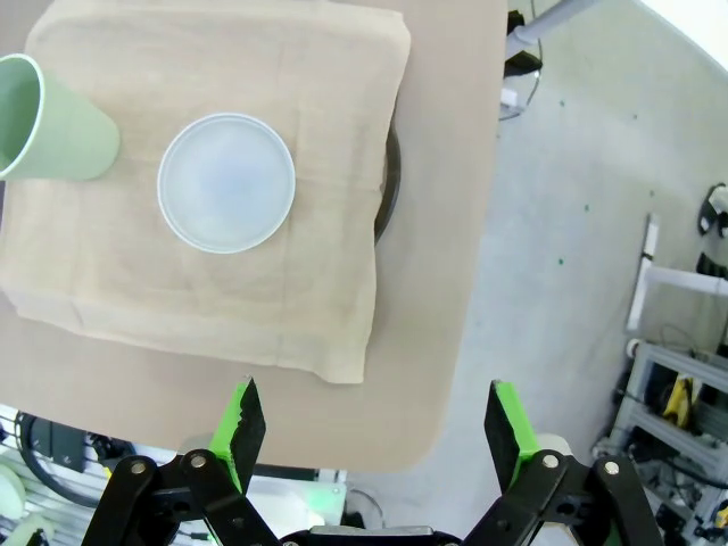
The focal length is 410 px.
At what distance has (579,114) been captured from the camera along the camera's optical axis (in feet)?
4.539

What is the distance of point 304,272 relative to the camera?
14.82 inches

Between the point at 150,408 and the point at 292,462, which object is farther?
the point at 292,462

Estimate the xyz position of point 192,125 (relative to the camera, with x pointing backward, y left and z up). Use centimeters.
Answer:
(-30.0, 14.4, 12.7)

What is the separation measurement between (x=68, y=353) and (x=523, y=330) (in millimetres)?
1434

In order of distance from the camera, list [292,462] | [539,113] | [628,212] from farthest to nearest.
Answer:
1. [628,212]
2. [539,113]
3. [292,462]

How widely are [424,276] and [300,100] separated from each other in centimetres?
21.0

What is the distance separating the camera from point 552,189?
140.7cm

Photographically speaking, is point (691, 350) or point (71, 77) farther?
point (691, 350)

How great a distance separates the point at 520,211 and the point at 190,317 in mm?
1287

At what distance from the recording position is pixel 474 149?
39.9cm

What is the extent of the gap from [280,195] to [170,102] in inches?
5.71

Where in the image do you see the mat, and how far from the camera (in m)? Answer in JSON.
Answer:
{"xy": [286, 308], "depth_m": 0.372}

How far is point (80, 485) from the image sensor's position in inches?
20.36

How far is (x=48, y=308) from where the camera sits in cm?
33.5

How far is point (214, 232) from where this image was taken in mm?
339

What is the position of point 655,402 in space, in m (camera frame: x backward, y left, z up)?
(-1.425, -1.230, -0.518)

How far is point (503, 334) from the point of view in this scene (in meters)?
1.456
